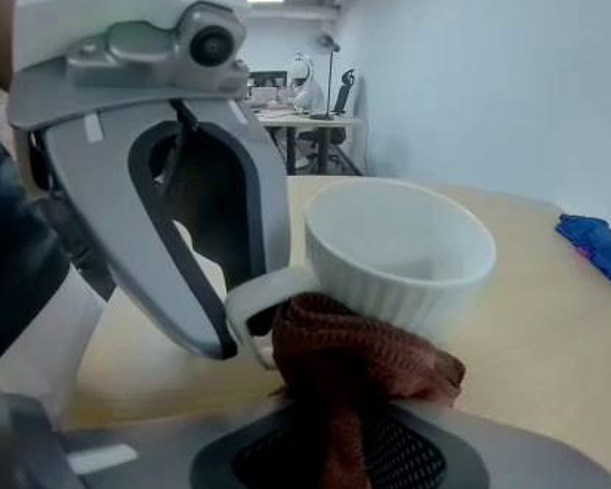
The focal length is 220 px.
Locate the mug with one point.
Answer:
(397, 256)

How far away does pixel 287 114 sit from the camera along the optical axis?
4.864 feet

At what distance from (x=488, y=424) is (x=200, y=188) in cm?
16.4

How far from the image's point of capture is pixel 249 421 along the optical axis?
6.3cm

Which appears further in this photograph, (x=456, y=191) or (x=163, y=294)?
(x=456, y=191)

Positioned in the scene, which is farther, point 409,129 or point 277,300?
point 409,129

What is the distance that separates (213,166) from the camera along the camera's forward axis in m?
0.11

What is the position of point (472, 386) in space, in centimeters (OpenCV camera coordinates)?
(11.1, 9.4, 10.5)

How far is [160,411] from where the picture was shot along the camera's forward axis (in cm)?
10.6

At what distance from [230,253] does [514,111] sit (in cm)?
116.5

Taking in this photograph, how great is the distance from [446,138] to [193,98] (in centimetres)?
145.6

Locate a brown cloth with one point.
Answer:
(345, 387)

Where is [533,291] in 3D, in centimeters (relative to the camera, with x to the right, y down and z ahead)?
(25.9, 4.5, 17.3)

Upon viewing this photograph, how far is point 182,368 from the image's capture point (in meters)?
0.13

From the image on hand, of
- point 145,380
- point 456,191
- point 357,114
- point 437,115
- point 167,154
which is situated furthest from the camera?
point 357,114

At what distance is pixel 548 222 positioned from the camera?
0.34 m

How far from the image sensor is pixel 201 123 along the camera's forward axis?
0.09m

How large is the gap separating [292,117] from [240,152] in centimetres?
147.4

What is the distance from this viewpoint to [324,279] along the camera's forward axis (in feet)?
0.30
